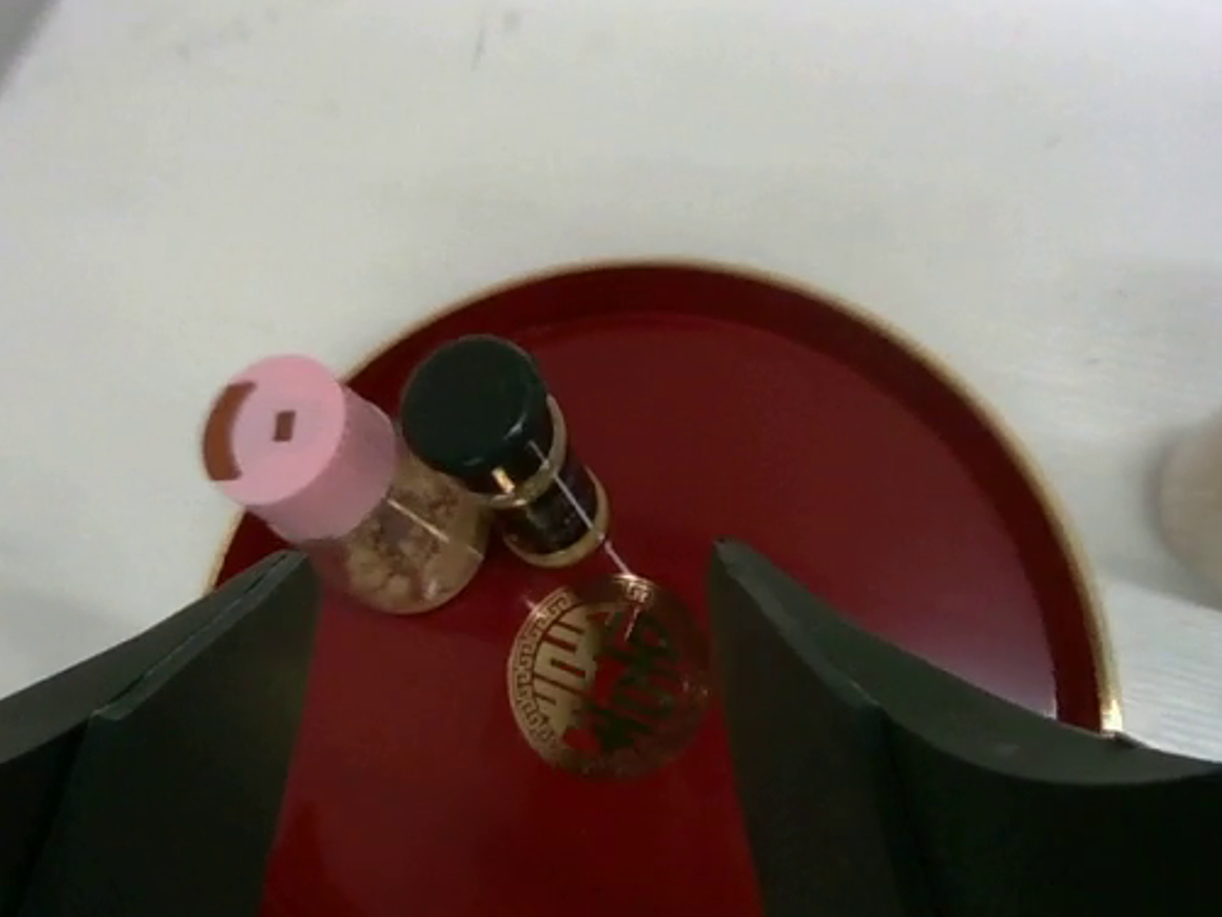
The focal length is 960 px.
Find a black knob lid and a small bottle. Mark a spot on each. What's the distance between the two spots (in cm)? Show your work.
Black knob lid: at (474, 401), depth: about 26.0 cm
Small bottle: at (301, 449), depth: about 26.5 cm
Gap across the image: about 5.0 cm
Depth gap = 26.5 - 26.0 = 0.5 cm
Total distance = sqrt(gap across the image^2 + depth gap^2) = sqrt(5.0^2 + 0.5^2) = 5.0 cm
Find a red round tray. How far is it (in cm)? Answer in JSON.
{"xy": [452, 876], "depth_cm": 31.5}
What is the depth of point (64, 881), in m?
0.075
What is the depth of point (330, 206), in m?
0.445
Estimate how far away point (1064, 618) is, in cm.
28.6
